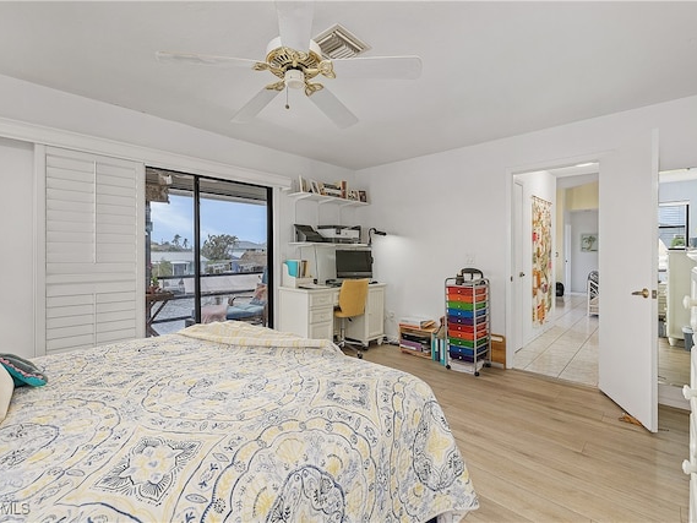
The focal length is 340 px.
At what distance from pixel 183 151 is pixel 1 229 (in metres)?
1.47

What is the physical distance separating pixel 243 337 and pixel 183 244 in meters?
1.88

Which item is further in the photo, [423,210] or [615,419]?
[423,210]

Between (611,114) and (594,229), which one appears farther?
(594,229)

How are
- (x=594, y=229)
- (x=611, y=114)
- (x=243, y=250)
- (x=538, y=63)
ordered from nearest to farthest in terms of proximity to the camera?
1. (x=538, y=63)
2. (x=611, y=114)
3. (x=243, y=250)
4. (x=594, y=229)

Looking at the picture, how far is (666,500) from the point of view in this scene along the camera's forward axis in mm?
1722

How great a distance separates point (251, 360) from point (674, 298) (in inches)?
125

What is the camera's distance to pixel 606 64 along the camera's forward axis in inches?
88.0

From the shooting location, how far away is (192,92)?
8.21ft

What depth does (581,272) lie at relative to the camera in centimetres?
930

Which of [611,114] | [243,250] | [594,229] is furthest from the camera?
[594,229]

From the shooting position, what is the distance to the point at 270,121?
122 inches

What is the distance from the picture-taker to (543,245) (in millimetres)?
5188

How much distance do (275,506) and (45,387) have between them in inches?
43.5

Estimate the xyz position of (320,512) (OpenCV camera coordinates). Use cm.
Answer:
(-7, 64, 88)

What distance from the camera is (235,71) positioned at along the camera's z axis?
220cm

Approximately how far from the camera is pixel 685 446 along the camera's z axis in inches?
86.6

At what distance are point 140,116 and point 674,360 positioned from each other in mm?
4750

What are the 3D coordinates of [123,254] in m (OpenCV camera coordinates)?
(-1.87, -0.06, 2.78)

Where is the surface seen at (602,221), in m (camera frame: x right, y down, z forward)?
(2.11, -0.34, 2.94)

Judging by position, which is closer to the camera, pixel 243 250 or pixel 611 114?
pixel 611 114

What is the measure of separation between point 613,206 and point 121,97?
393 centimetres

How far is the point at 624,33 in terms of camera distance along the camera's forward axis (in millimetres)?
1924
